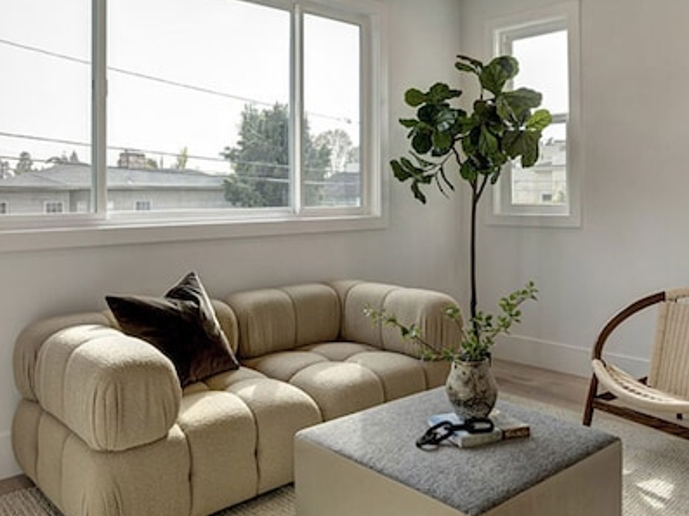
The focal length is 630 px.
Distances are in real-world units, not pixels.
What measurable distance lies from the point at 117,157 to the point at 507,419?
2.27m

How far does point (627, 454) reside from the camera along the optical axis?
296 cm

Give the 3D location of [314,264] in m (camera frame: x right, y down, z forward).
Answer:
(-0.18, 0.04, 3.97)

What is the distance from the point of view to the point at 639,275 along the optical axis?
3882mm

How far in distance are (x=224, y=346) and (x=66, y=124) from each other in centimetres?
131

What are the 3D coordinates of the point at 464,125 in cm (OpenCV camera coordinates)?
(73, -80, 378)

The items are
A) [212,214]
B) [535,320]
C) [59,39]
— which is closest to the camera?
[59,39]

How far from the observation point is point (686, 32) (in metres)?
3.56

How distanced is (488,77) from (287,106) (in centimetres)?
125

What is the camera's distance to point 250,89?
3.71 metres

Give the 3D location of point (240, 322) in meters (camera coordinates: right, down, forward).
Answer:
(-0.52, 0.32, 3.24)

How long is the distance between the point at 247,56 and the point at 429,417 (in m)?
2.45

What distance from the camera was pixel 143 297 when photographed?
2734 mm

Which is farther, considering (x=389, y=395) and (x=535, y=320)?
(x=535, y=320)

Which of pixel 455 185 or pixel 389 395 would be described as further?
pixel 455 185

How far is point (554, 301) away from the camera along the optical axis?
4339 millimetres

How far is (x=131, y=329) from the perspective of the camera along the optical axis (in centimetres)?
263

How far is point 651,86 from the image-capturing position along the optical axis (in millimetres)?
3747

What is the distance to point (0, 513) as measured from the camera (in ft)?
8.28

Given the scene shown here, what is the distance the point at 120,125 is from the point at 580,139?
286 centimetres

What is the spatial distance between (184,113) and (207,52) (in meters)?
0.38

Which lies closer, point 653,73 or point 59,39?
point 59,39

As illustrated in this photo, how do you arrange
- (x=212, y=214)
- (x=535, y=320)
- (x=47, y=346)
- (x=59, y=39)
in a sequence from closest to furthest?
1. (x=47, y=346)
2. (x=59, y=39)
3. (x=212, y=214)
4. (x=535, y=320)
